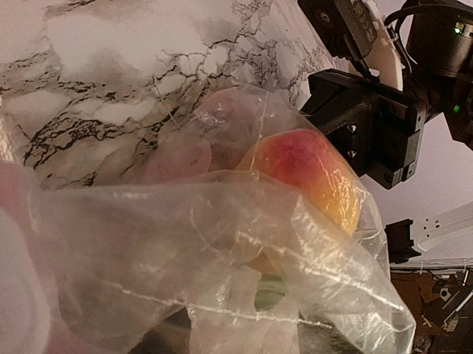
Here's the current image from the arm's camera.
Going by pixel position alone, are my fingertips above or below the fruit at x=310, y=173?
below
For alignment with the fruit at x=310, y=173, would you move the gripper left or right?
right
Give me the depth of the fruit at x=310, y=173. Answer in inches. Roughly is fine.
4
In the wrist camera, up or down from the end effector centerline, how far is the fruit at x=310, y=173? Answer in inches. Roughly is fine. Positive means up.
+2
